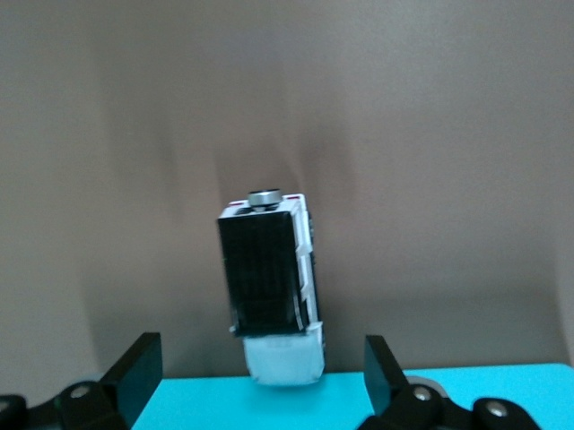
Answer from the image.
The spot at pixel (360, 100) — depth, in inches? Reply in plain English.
The camera is separated from the spot at pixel (360, 100) by 8.7 inches.
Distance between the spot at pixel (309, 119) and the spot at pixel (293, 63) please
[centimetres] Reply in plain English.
The spot at pixel (309, 119) and the spot at pixel (293, 63) are 3.7 centimetres apart.
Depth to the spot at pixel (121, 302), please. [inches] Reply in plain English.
The depth of the spot at pixel (121, 302) is 10.4 inches.
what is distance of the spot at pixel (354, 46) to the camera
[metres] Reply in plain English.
The spot at pixel (354, 46) is at a depth of 0.216 metres.
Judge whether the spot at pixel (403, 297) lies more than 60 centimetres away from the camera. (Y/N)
N.
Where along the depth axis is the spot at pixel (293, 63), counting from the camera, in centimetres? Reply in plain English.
The estimated depth of the spot at pixel (293, 63) from the camera is 22.2 centimetres.
